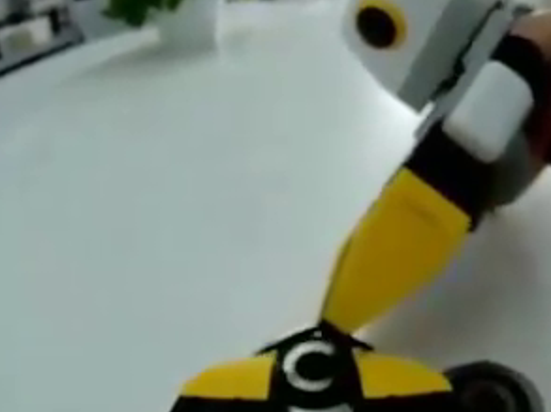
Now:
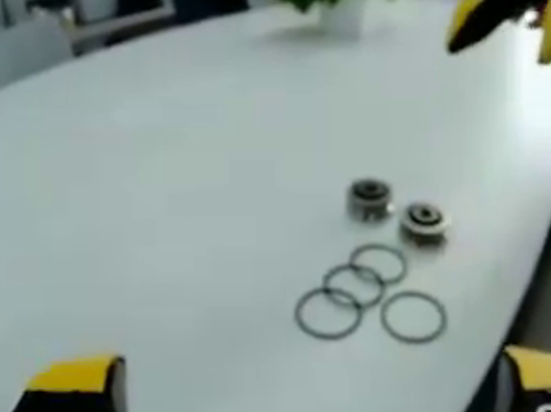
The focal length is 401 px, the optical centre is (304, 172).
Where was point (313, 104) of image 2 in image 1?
[151, 151]
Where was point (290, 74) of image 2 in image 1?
[119, 109]
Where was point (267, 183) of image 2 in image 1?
[72, 364]
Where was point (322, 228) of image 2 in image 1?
out of view
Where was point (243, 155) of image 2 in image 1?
[30, 287]
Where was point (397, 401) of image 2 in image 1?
out of view
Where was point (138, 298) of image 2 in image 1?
out of view
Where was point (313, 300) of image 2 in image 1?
out of view
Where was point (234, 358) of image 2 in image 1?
out of view
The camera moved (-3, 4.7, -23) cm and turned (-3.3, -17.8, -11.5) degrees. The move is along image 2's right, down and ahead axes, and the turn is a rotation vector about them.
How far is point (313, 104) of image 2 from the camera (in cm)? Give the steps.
Match in image 1: (151, 151)
Lens distortion: too large to triangulate
Estimated depth ≈ 57.7 cm
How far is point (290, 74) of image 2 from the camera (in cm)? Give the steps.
Match in image 1: (119, 109)
Lens distortion: too large to triangulate
Estimated depth ≈ 70.4 cm
